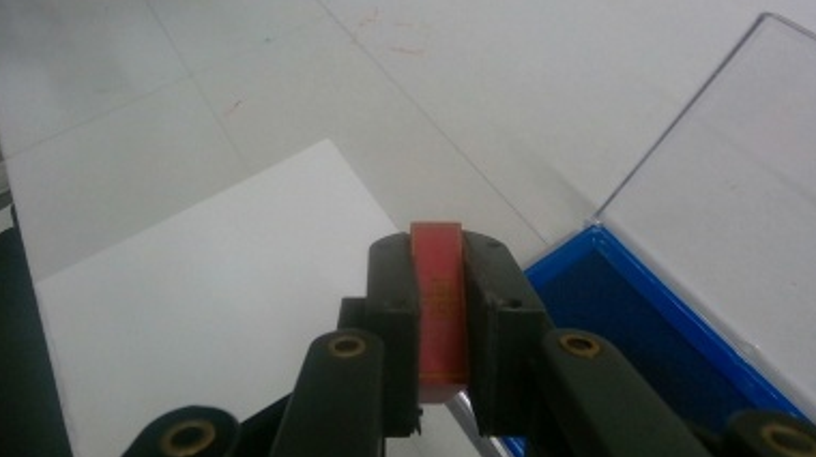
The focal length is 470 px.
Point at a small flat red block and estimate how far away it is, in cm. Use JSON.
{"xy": [439, 297], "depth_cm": 9.5}
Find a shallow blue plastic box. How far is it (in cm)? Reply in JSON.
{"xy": [634, 320], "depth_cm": 16.3}
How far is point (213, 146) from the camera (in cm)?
23.7
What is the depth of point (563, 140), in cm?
22.4
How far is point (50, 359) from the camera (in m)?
0.19
